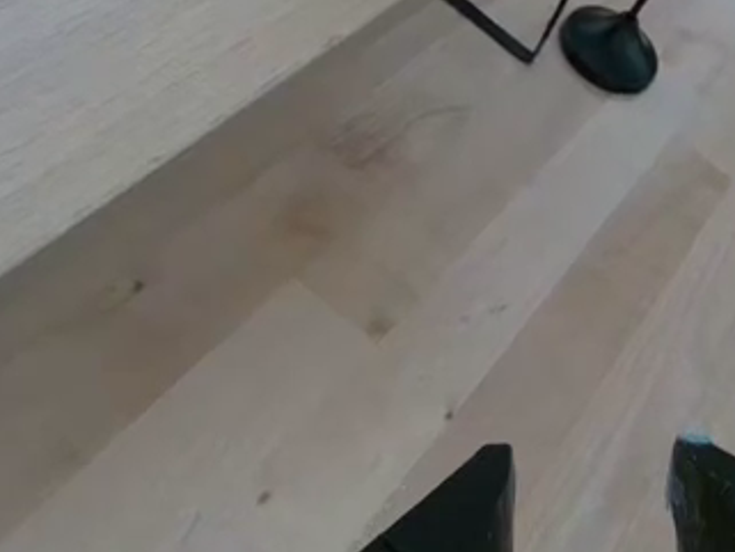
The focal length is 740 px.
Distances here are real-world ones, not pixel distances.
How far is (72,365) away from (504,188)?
222 millimetres

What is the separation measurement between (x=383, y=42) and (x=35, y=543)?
0.989 feet

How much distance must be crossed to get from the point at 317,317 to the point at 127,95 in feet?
0.532

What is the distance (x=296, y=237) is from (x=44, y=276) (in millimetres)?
187

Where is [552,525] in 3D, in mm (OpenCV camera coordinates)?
(80, 109, 308)

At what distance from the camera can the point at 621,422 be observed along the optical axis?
341 mm

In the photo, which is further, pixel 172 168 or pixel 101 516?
pixel 101 516

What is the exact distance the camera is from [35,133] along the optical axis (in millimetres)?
180

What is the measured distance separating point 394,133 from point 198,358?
16.0cm

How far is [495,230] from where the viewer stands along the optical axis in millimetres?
384

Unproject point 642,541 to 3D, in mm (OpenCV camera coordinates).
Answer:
(123, 120, 312)

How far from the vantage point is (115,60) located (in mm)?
195

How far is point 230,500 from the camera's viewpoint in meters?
0.290

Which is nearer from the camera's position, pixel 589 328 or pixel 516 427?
pixel 516 427

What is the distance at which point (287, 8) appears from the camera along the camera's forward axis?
0.713 ft

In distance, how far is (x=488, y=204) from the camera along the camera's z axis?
1.282 ft

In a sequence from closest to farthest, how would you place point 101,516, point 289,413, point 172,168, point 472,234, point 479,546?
1. point 479,546
2. point 172,168
3. point 101,516
4. point 289,413
5. point 472,234

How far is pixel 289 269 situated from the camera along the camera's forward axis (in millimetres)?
346

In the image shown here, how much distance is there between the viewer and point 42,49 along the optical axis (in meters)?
0.192

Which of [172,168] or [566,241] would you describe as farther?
[566,241]

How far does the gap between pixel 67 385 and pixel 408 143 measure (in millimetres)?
199

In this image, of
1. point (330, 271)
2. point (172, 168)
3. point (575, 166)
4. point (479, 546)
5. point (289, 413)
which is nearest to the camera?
point (479, 546)

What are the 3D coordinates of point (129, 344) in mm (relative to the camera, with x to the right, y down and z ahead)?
(-91, 28, 315)
